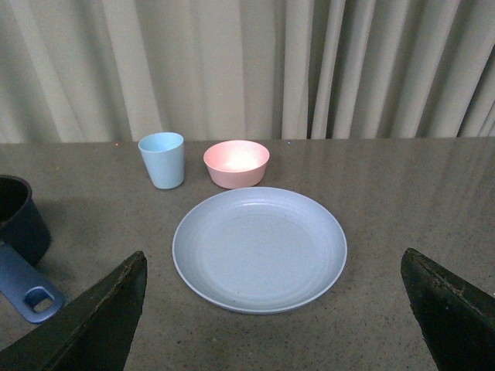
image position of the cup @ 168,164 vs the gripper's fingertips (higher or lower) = Higher.
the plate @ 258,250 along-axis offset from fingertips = 24.3 centimetres.
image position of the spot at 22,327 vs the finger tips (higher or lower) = Lower.
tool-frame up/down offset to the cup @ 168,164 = Down 15.4 centimetres.
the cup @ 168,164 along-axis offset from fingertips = 39.4 centimetres.
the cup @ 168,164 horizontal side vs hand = Left.
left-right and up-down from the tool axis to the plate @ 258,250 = Right 0.6 centimetres, then down 21.1 centimetres.
